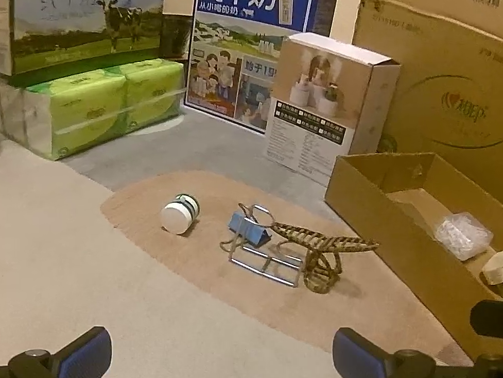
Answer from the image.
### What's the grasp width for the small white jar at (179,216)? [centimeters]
4.4

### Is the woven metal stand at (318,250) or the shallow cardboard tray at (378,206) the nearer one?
woven metal stand

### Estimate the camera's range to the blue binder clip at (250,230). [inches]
15.3

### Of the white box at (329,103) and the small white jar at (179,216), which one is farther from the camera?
white box

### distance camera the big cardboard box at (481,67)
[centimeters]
41.3

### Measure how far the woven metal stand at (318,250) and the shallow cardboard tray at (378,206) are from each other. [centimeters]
10.6

